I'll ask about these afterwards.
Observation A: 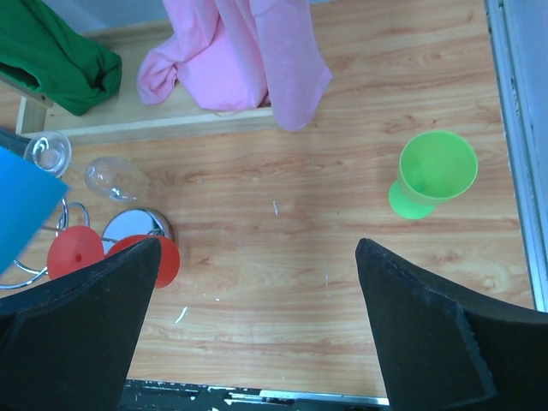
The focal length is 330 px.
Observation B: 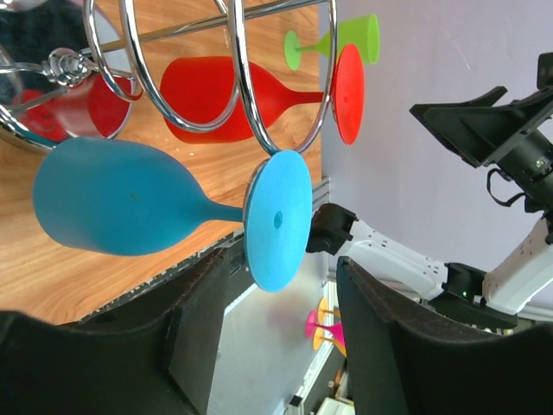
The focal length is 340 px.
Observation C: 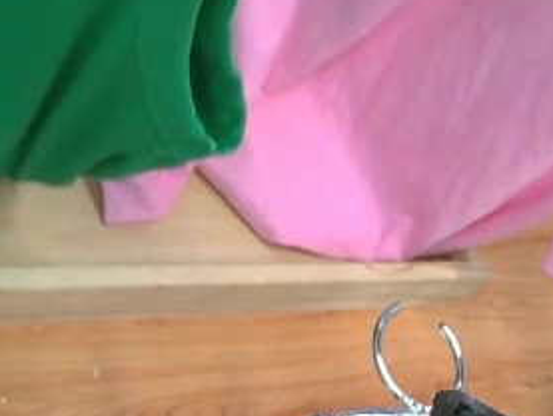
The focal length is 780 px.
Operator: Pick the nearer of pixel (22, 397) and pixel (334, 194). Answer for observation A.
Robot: Pixel (22, 397) is nearer.
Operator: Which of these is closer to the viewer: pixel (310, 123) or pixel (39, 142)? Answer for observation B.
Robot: pixel (39, 142)
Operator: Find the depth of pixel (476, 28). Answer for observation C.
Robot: Its depth is about 56.5 cm.
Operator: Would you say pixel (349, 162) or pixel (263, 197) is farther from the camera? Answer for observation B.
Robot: Farther: pixel (349, 162)
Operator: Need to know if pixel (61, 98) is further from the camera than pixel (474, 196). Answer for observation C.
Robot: No
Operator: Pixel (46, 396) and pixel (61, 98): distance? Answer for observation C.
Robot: The distance is about 20.7 cm.
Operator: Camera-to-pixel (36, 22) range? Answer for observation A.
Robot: Roughly 55.9 cm from the viewpoint.
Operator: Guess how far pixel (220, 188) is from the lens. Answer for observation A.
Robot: Approximately 61.7 cm.
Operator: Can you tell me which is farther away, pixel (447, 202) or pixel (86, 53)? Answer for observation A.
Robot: I'd go with pixel (86, 53).
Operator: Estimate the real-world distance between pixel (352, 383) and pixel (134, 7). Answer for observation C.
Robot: Somewhere around 37.8 cm.
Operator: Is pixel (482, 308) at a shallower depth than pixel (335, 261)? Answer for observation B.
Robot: Yes
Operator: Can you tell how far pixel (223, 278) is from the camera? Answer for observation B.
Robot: Close to 13.0 cm.
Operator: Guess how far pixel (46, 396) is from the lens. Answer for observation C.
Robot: Pixel (46, 396) sits about 47.6 cm away.
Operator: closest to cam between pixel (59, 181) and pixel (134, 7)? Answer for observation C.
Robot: Should be pixel (134, 7).
